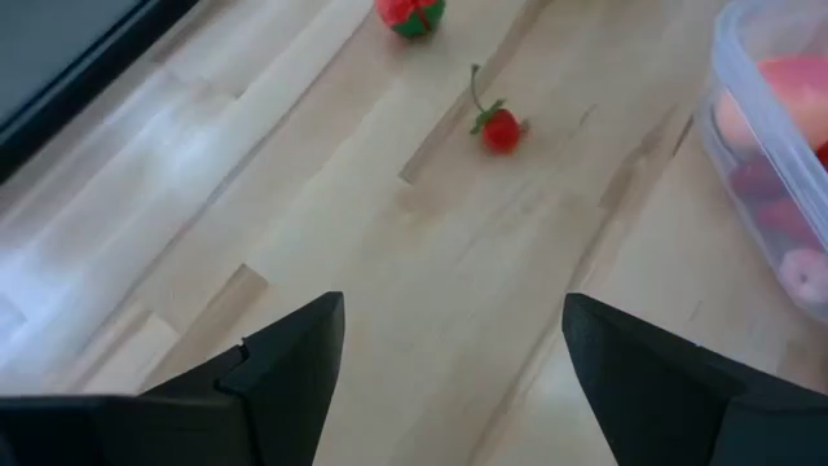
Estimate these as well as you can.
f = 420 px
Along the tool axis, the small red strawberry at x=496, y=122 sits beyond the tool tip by 6.3 in.
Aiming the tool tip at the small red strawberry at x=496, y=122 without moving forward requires 1.4 in right and 1.4 in up.
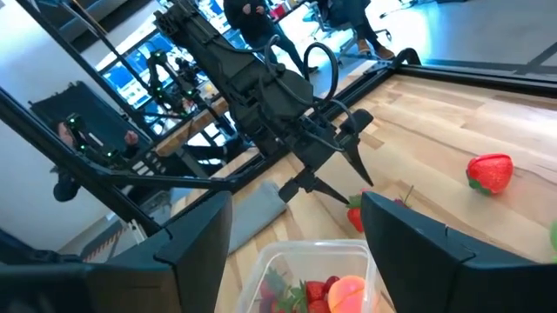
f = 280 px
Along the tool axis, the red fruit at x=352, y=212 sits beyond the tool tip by 10.4 in.
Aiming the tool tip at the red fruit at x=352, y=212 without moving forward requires 4.0 in right and 6.6 in down.
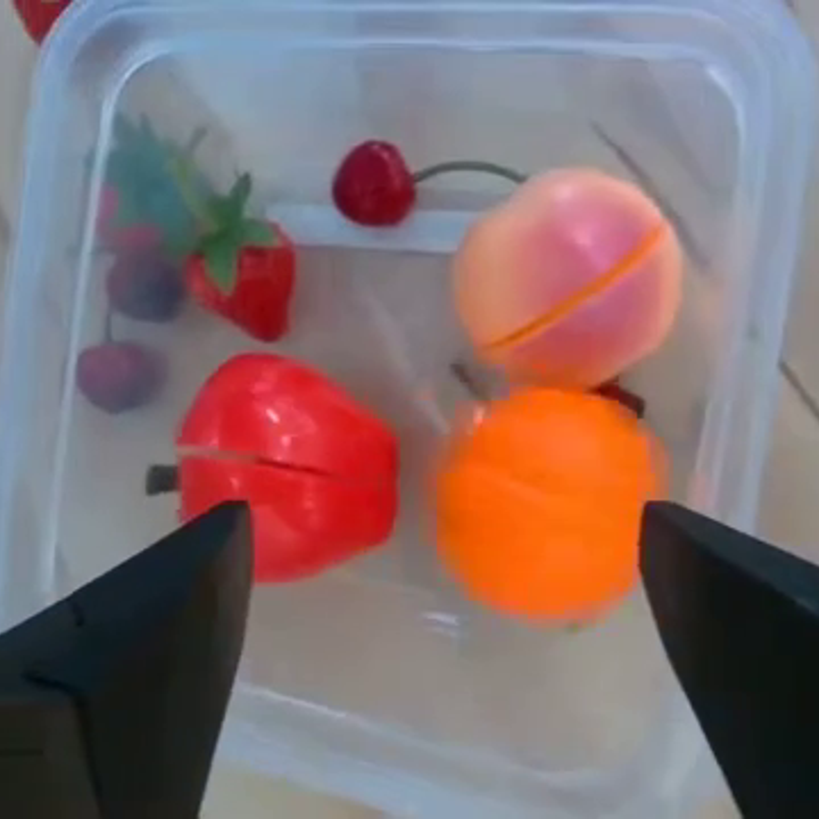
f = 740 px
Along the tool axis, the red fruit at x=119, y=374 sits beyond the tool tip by 5.0 in.
